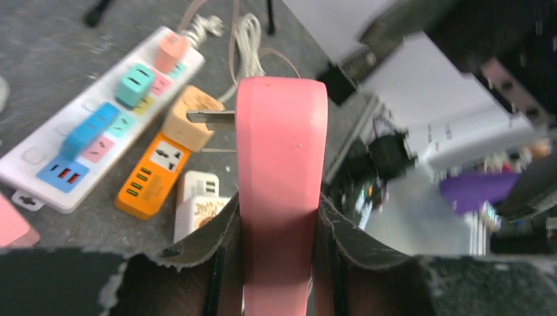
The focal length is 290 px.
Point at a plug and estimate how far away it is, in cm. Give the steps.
Pixel: (173, 45)
Endpoints: (158, 69), (179, 36)
Size in pixels = √((179 − 158)² + (69 − 36)²) = 39 px
True size ≈ 5.6 cm
Depth = focal length × true size / size in pixels = 290 × 5.6 / 39 = 41.6 cm
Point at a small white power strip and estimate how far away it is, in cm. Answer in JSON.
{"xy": [33, 155], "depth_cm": 29.2}
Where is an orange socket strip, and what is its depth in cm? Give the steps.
Pixel: (150, 182)
Endpoints: (130, 214), (176, 143)
Size in pixels = √((176 − 130)² + (214 − 143)²) = 85 px
True size ≈ 10.5 cm
Depth = focal length × true size / size in pixels = 290 × 10.5 / 85 = 35.8 cm
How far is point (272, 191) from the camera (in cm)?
10.4
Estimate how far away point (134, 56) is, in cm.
39.8
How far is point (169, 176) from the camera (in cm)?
36.5
